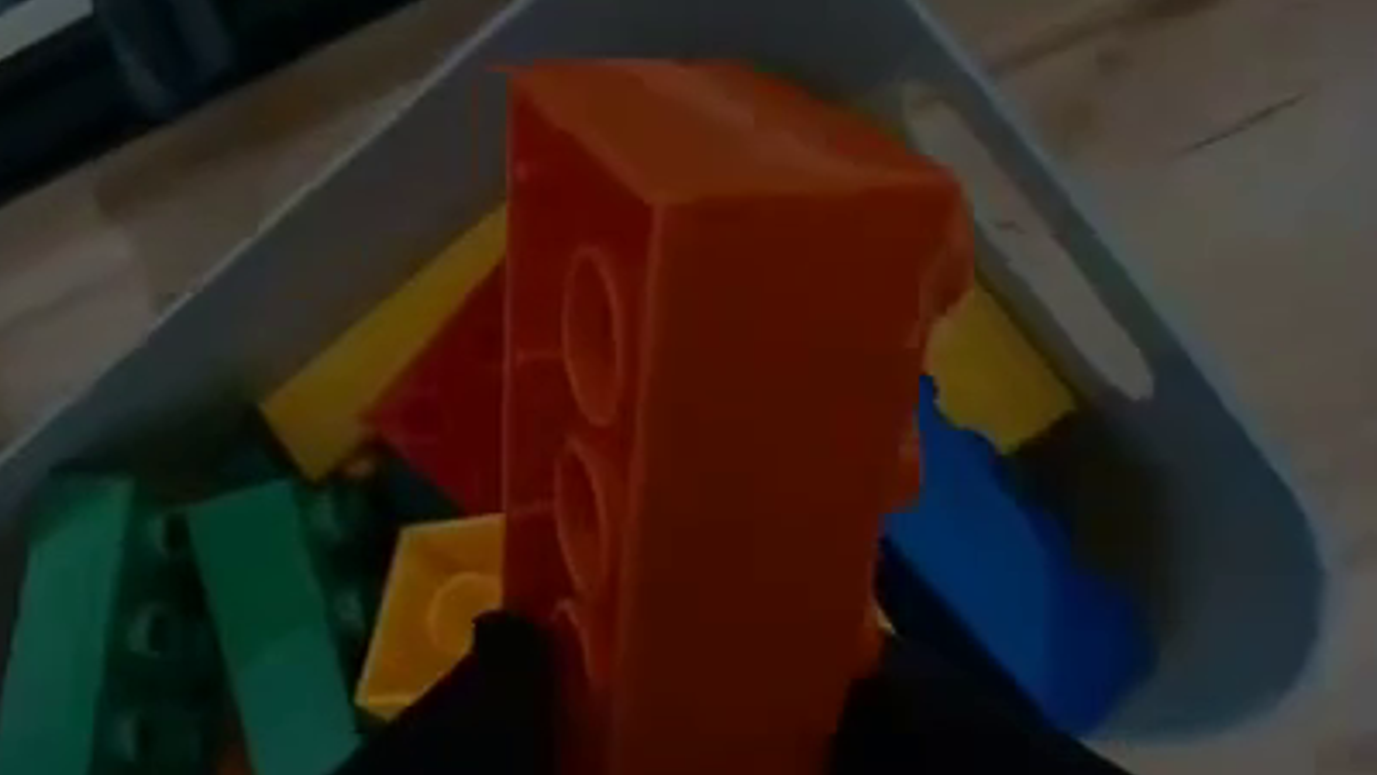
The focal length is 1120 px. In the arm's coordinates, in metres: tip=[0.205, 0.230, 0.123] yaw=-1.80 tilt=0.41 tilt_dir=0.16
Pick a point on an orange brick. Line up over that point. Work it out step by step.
Orange brick: pixel (738, 266)
Where the gripper would land: (699, 675)
Gap right in the image ≈ 0.006 m
Gap up in the image ≈ 0.032 m
Image right, in the arm's axes = (cos(yaw), sin(yaw)) = (cos(-1.80), sin(-1.80)) = (-0.227, -0.974)
Image up, in the arm's axes = (-sin(yaw), cos(yaw)) = (0.974, -0.227)
Move = gap right × image right + gap up × image up = 0.006 × (-0.227, -0.974) + 0.032 × (0.974, -0.227) = (0.030, -0.013) m
Goal = tip + move = (0.205, 0.230) + (0.030, -0.013) = (0.235, 0.217) m
Distance to move = √(0.030² + (-0.013)²) = 0.033 m
Lined up already (within 0.02 m)? 0.033 ≥ 0.02, so no
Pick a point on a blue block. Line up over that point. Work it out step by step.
Blue block: pixel (982, 545)
Where the gripper would land: (699, 675)
Gap right in the image ≈ 0.038 m
Gap up in the image ≈ 0.011 m
Image right, in the arm's axes = (cos(yaw), sin(yaw)) = (cos(-1.80), sin(-1.80)) = (-0.227, -0.974)
Image up, in the arm's axes = (-sin(yaw), cos(yaw)) = (0.974, -0.227)
Move = gap right × image right + gap up × image up = 0.038 × (-0.227, -0.974) + 0.011 × (0.974, -0.227) = (0.002, -0.040) m
Goal = tip + move = (0.205, 0.230) + (0.002, -0.040) = (0.207, 0.190) m
Distance to move = √(0.002² + (-0.040)²) = 0.040 m
Lined up already (within 0.02 m)? 0.040 ≥ 0.02, so no
